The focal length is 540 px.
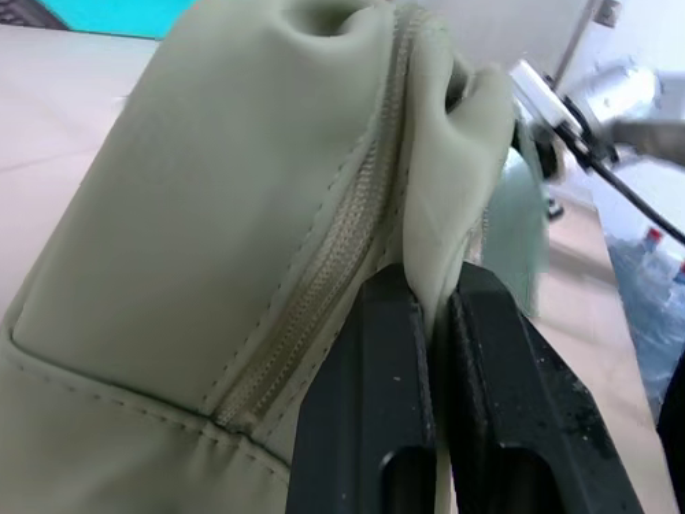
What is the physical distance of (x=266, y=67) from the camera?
0.298ft

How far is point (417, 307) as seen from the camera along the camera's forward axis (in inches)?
2.94

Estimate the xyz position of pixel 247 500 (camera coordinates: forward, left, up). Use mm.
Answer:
(102, 18, -46)

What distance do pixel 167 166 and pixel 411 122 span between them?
0.042m

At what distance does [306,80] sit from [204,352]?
0.052 m

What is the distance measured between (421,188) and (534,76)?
13.30 inches

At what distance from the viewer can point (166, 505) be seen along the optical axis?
0.106m

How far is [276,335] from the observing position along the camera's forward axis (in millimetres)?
98

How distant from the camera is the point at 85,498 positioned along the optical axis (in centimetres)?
10.7

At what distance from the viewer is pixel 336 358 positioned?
0.067 metres

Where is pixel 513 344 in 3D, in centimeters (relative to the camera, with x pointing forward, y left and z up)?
(6.6, -2.1, -1.1)

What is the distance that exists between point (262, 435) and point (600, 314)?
361 mm

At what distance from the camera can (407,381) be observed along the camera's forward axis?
0.203 feet

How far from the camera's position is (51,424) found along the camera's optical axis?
10.2 centimetres

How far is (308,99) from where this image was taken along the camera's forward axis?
0.302 feet

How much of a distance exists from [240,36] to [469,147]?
0.043m

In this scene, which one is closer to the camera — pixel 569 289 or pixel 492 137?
pixel 492 137

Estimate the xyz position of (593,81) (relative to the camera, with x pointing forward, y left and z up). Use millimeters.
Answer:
(380, -184, 129)

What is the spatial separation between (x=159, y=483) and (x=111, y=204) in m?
0.054

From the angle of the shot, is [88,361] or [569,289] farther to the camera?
[569,289]
